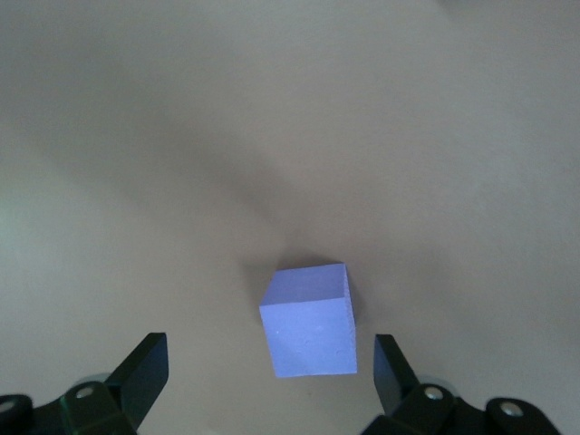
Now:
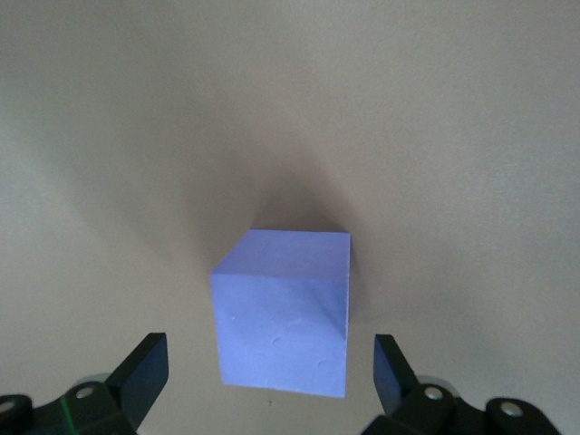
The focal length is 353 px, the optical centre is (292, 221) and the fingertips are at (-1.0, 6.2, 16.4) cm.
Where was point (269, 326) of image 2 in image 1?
[301, 333]
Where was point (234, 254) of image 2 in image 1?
[270, 290]
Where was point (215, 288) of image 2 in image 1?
[263, 315]
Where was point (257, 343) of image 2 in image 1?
[295, 346]
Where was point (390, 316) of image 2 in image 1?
[386, 316]
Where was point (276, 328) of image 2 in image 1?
[306, 334]
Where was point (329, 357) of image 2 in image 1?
[342, 347]
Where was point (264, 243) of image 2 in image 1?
[288, 279]
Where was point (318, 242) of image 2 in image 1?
[323, 273]
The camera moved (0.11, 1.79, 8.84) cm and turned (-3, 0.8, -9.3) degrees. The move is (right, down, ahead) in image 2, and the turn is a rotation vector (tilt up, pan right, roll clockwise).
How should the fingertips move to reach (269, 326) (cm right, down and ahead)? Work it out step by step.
Same point in image 1: (301, 333)
Lens distortion: small
With the camera's turn undone = (301, 333) rotated by (3, -0.8, 9.3) degrees = (280, 313)
Disparity in y = 313 - 326 = -13 px
Pixels from centre = 313 - 221 = 92 px
Depth = (focal length · move down - pixels from centre · move ahead) / disparity = (353 · 1.79 - 92 · 8.84) / (-13) = (631.87 - 813.28) / (-13) = -181.41 / (-13) = 14.0 cm
Right of the camera = (x - centre x) · depth / focal length = (269 - 292) · 14.0 / 353 = -0.9 cm
Down from the camera = (y - centre y) · depth / focal length = (326 - 221) · 14.0 / 353 = 4.2 cm
From the fingertips = (right, down, depth) - fingertips = (-0.9, 4.2, 14.0) - (-1.0, 6.2, 16.4) = (0.1, -2.0, -2.4) cm
Would the fingertips close on that exact spot? no
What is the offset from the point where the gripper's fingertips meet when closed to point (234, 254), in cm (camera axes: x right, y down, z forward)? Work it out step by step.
Same point in image 1: (270, 290)
Lens distortion: small
With the camera's turn undone = (270, 290) rotated by (3, -0.8, 9.3) degrees = (256, 266)
Disparity in x = 256 - 234 = 22 px
Pixels from centre = 256 - 292 = -36 px
Depth = (focal length · move right - pixels from centre · move ahead) / disparity = (353 · 0.11 - (-36) · 8.84) / 22 = (38.83 - (-318.24)) / 22 = 357.07 / 22 = 16.2 cm
Right of the camera = (x - centre x) · depth / focal length = (234 - 292) · 16.2 / 353 = -2.7 cm
Down from the camera = (y - centre y) · depth / focal length = (254 - 221) · 16.2 / 353 = 1.5 cm
From the fingertips = (right, down, depth) - fingertips = (-2.7, 1.5, 16.2) - (-1.0, 6.2, 16.4) = (-1.7, -4.7, -0.2) cm
Would the fingertips close on that exact spot? no
